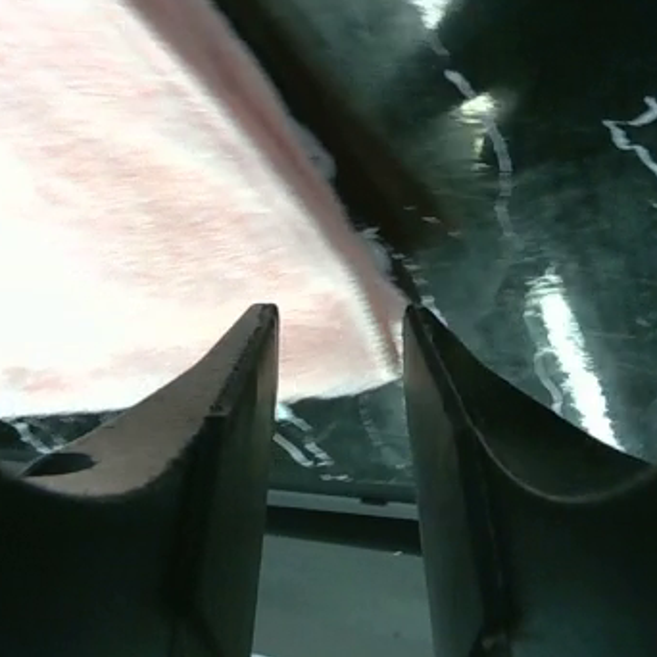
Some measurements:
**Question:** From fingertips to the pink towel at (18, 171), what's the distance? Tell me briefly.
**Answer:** About 10.1 centimetres from the pink towel.

